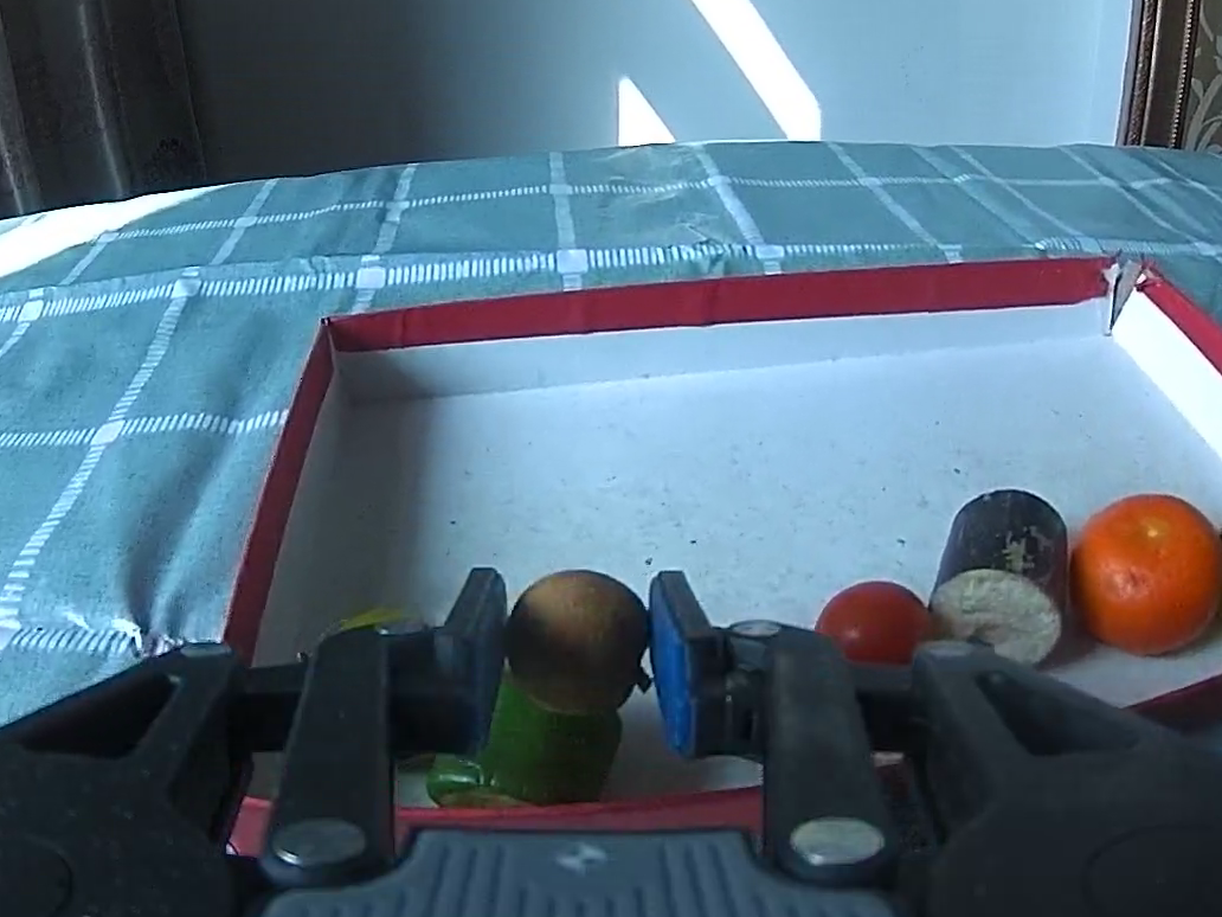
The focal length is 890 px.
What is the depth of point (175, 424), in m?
0.296
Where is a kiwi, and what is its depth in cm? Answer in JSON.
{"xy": [577, 627], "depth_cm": 13.5}
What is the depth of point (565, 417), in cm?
29.2
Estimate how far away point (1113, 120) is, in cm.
83.8
